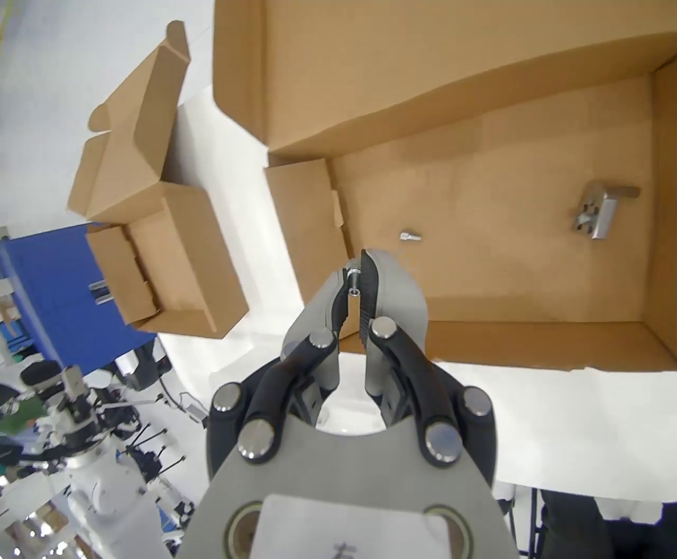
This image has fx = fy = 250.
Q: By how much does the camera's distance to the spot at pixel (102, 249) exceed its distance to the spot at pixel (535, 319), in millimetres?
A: 234 millimetres
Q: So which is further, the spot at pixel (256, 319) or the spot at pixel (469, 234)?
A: The spot at pixel (256, 319)
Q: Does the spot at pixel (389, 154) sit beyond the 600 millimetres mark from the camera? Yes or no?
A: No
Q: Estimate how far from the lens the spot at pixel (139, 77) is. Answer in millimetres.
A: 419 millimetres
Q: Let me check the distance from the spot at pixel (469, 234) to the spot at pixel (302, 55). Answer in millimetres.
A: 224 millimetres
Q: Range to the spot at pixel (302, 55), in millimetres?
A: 212 millimetres
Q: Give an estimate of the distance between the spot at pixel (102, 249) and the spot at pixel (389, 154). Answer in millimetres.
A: 602 millimetres
